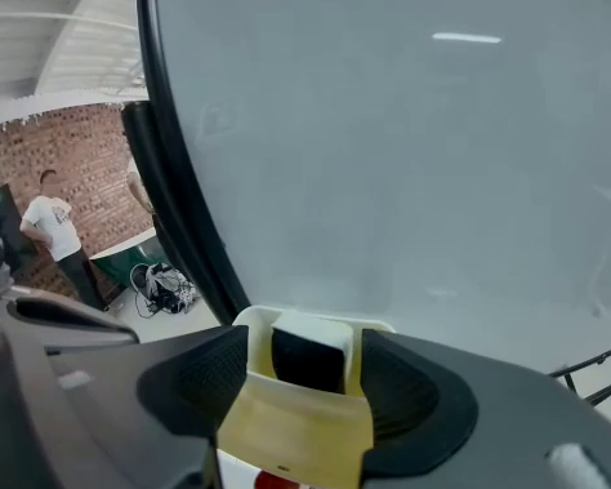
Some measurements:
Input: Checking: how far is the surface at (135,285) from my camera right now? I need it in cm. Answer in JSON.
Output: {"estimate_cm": 153.5}
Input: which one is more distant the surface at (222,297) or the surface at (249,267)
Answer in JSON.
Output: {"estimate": "surface at (222,297)"}
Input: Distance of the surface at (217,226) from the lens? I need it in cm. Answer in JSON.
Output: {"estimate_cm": 12.0}
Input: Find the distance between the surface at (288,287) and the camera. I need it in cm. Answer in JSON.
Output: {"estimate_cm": 13.4}
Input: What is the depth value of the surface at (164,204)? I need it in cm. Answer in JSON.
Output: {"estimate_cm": 10.9}
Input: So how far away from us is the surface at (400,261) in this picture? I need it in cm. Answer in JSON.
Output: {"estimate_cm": 10.0}
